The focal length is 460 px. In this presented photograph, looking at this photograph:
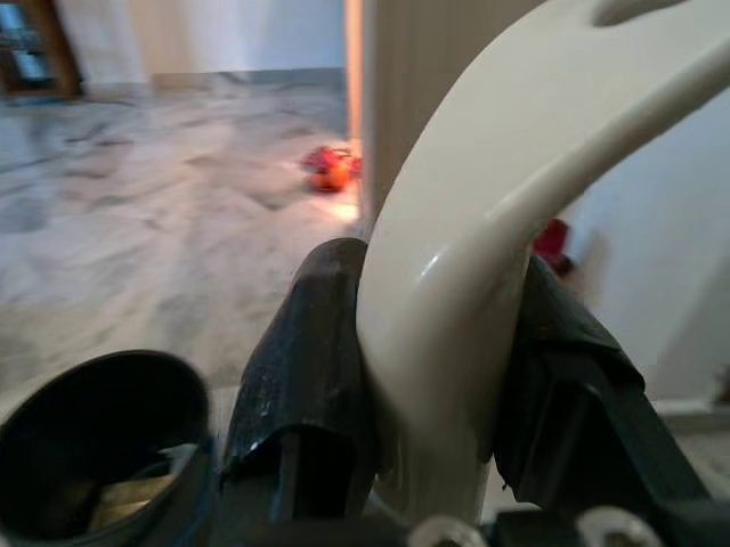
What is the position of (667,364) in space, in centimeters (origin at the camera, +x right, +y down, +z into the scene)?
(51.2, 16.6, 77.8)

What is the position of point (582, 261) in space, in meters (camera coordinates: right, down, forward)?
(0.467, -0.010, 0.989)

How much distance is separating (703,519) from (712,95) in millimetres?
56

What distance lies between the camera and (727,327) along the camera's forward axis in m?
0.734

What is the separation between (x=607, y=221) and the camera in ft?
2.909

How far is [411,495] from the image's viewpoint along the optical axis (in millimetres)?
68

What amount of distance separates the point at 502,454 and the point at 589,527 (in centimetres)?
1.5

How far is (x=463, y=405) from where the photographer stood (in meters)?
0.061

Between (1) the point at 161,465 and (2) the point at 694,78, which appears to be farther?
(1) the point at 161,465

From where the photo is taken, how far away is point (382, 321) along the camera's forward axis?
0.186 ft

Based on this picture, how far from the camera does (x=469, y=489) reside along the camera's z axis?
0.237 ft

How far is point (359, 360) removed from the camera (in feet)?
0.194

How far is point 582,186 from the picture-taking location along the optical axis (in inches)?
2.44

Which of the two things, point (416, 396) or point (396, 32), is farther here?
point (396, 32)

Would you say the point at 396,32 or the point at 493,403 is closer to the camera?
the point at 493,403

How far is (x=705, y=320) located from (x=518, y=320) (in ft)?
2.768

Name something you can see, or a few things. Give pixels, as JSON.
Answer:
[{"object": "dustpan handle", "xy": [479, 228]}]
